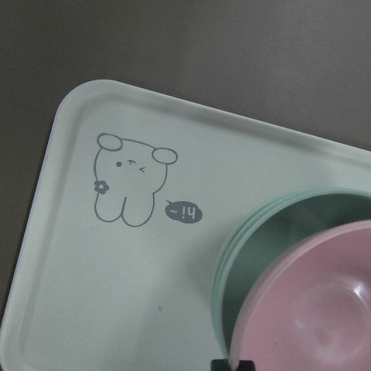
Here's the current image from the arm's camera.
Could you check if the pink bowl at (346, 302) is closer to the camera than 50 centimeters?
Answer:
yes
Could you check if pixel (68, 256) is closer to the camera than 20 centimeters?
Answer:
no
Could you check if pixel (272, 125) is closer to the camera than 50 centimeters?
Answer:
yes
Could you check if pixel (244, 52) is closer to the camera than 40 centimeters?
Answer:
yes
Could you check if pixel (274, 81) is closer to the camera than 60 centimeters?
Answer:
yes
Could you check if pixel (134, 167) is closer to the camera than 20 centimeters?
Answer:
no
